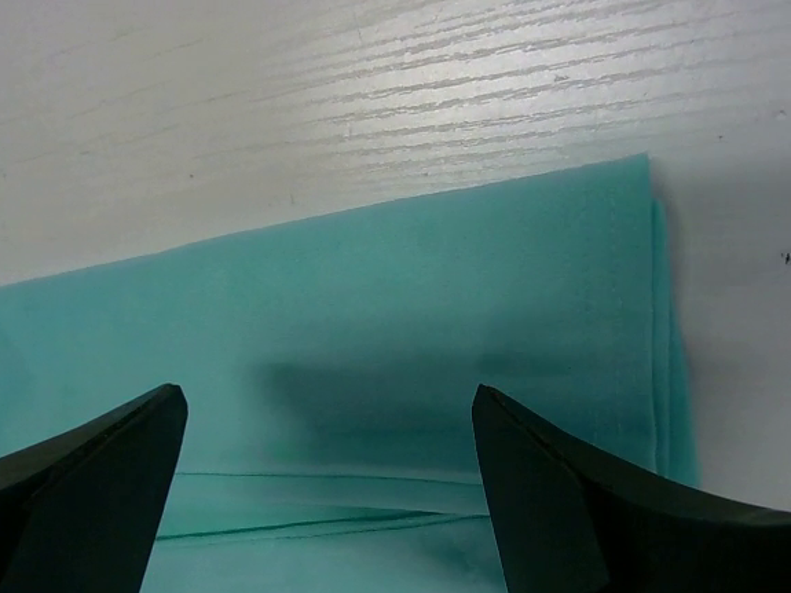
How much farther forward along the gripper's pointing direction is the fabric at (330, 343) than the fingertips? -> ~0.028 m
